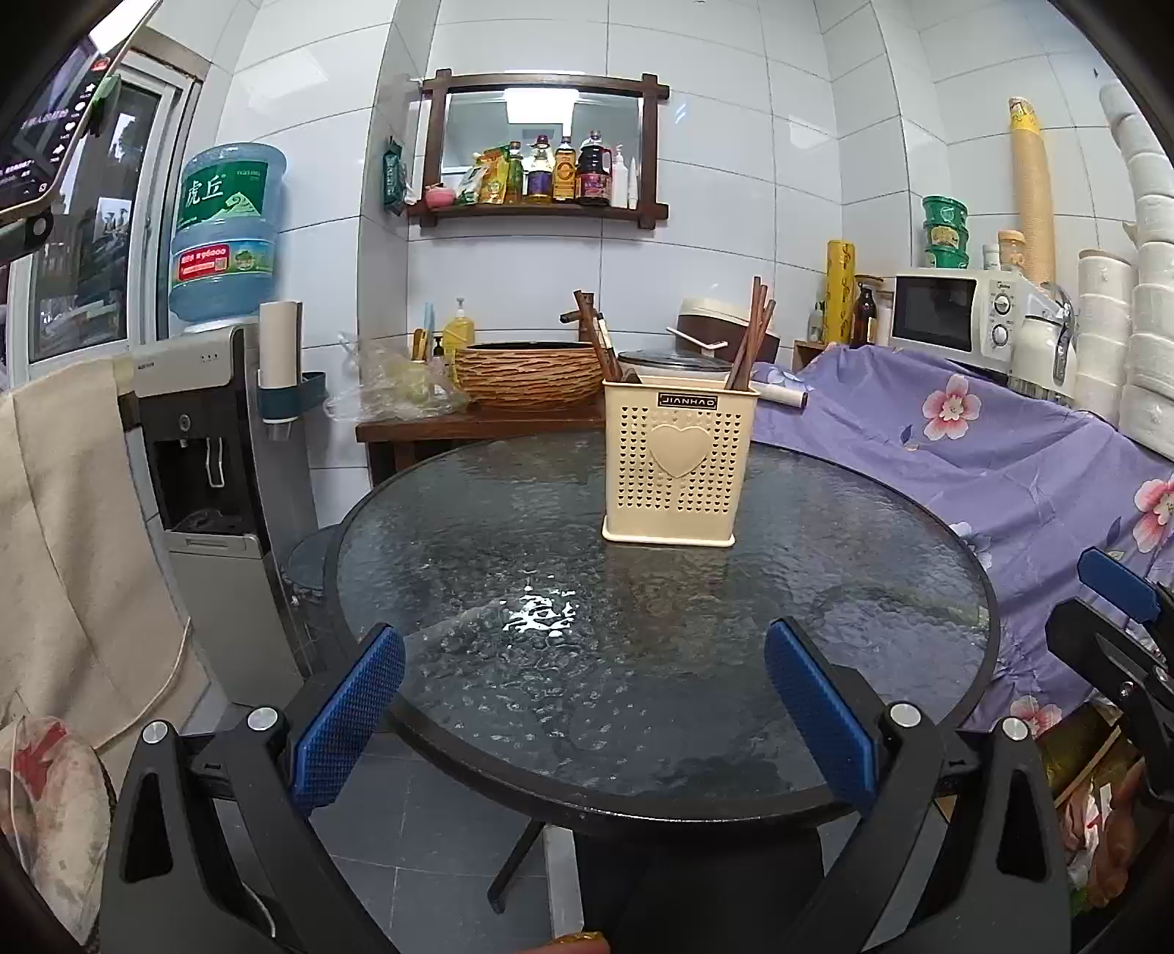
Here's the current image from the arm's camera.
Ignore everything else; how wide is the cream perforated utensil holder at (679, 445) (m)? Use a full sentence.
Width-wise, the cream perforated utensil holder at (679, 445) comes in at 0.131 meters.
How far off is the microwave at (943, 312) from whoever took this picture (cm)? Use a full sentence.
The estimated depth of the microwave at (943, 312) from the camera is 80.6 centimeters.
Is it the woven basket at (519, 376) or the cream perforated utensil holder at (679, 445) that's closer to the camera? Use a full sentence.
Comparing the woven basket at (519, 376) with the cream perforated utensil holder at (679, 445), the nearer to the camera is the cream perforated utensil holder.
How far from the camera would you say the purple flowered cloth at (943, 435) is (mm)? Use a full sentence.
Relative to the camera, the purple flowered cloth at (943, 435) sits at a depth of 739 millimeters.
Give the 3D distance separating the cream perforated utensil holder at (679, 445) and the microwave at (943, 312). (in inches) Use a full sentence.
Taking depth into account, the cream perforated utensil holder at (679, 445) and the microwave at (943, 312) are 39.8 inches apart.
